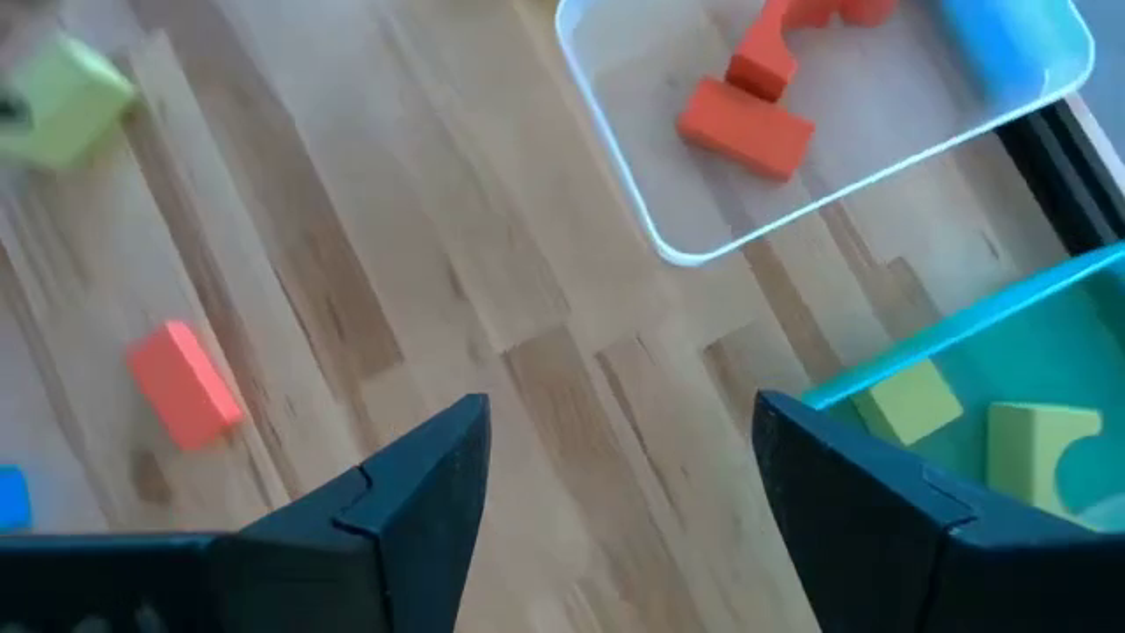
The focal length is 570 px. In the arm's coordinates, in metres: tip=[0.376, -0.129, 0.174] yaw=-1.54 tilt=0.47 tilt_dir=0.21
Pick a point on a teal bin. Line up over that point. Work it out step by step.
Teal bin: at (1029, 349)
Spot straight below the gripper: (626, 392)
Offset right in the image ~ 0.200 m
Offset up in the image ~ 0.023 m
Image right, in the arm's axes = (cos(yaw), sin(yaw)) = (cos(-1.54), sin(-1.54)) = (0.031, -1.000)
Image up, in the arm's axes = (-sin(yaw), cos(yaw)) = (1.000, 0.031)
Move = offset right * image right + offset up * image up = 0.200 * (0.031, -1.000) + 0.023 * (1.000, 0.031) = (0.029, -0.199) m
Target = tip + move = (0.376, -0.129) + (0.029, -0.199) = (0.405, -0.328) m
Distance to move = sqrt(0.029**2 + (-0.199)**2) = 0.201 m
Lined up already (within 0.02 m)? 0.201 >= 0.02, so no
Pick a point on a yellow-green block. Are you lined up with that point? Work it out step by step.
Yellow-green block: at (907, 405)
Spot straight below the gripper: (626, 392)
Offset right in the image ~ 0.124 m
Offset up in the image ~ -0.004 m
Image right, in the arm's axes = (cos(yaw), sin(yaw)) = (cos(-1.54), sin(-1.54)) = (0.031, -1.000)
Image up, in the arm's axes = (-sin(yaw), cos(yaw)) = (1.000, 0.031)
Move = offset right * image right + offset up * image up = 0.124 * (0.031, -1.000) + (-0.004) * (1.000, 0.031) = (0.000, -0.124) m
Target = tip + move = (0.376, -0.129) + (0.000, -0.124) = (0.376, -0.253) m
Distance to move = sqrt(0.000**2 + (-0.124)**2) = 0.124 m
Lined up (within 0.02 m)? 0.124 >= 0.02, so no
